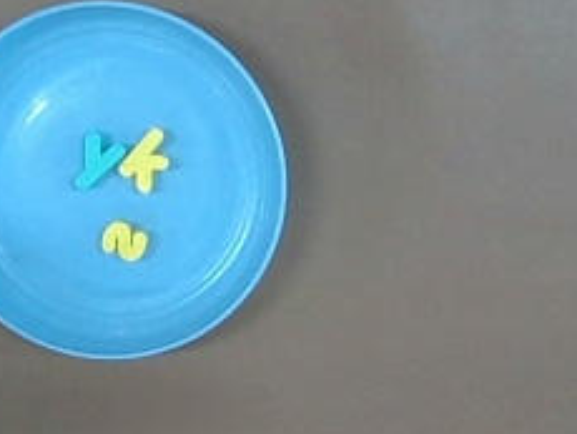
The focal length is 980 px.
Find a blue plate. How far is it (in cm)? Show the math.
Location: (1, 247)
Edge pixels: (106, 1), (106, 359)
Apparent span = 359 - 1 = 358 px
Actual span ≈ 19.9 cm
Distance from the camera = focal length × actual span / apparent span = 980 × 19.9 / 358 = 54.5 cm
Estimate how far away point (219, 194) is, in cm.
54.9
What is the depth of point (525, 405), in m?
0.57
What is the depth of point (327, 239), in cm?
55.9
